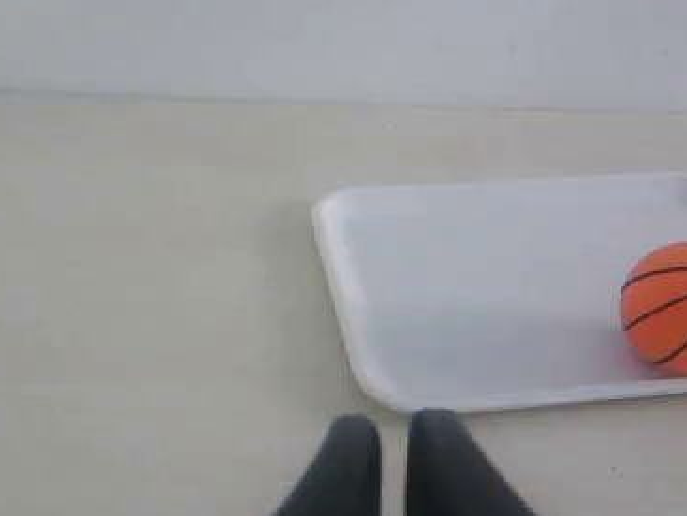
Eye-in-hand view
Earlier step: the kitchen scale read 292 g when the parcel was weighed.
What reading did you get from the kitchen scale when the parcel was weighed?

292 g

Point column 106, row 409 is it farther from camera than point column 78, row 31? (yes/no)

No.

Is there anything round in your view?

Yes, there is.

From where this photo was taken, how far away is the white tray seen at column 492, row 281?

About 483 mm.

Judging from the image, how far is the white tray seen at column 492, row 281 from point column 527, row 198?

About 97 mm.

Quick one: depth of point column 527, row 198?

About 560 mm.

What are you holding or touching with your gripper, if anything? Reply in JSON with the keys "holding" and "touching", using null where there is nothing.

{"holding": null, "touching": null}

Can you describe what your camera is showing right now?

A white tray with an orange ball marked with black lines sits on a pale surface, partly cut off at the right, with dark gripper fingers at the bottom.

